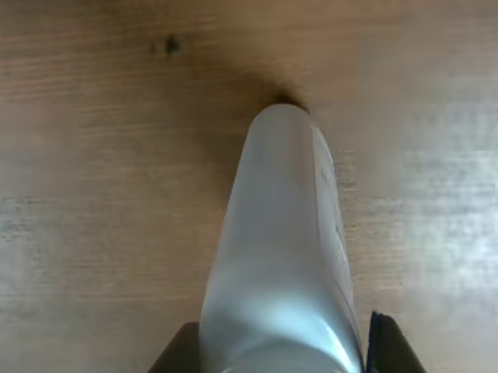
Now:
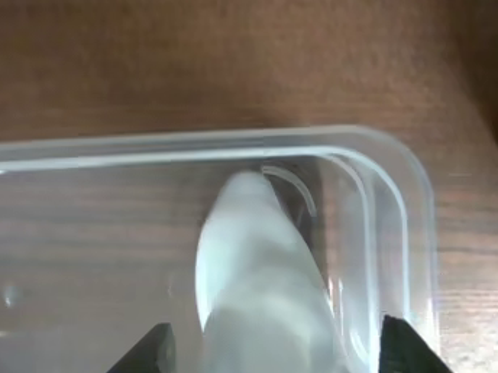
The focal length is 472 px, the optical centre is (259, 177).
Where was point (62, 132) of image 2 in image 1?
out of view
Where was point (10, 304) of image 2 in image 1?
out of view
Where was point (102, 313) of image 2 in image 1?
out of view
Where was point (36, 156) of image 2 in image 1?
out of view
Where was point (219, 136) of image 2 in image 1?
out of view
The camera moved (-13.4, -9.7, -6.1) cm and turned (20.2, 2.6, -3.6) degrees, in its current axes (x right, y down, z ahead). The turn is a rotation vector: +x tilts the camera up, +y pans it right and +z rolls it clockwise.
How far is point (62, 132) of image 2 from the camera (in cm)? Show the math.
In image 1: out of view, so can't triangulate
Estimated depth ≈ 20.8 cm
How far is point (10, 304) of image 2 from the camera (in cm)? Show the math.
In image 1: out of view, so can't triangulate
Estimated depth ≈ 21.7 cm
